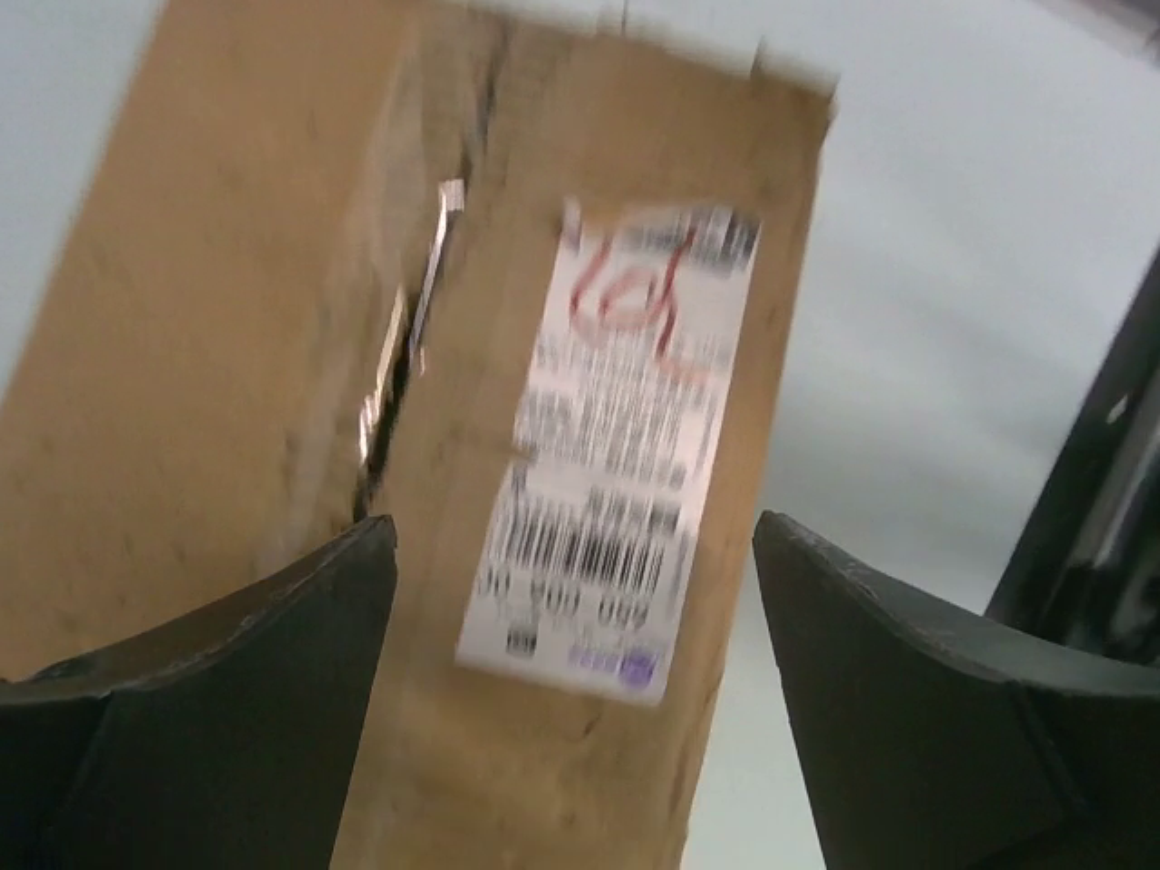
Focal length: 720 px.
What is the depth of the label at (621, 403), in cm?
18.0
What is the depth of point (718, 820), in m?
0.34
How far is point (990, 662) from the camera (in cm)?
7.6
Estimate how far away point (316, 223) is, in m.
0.18
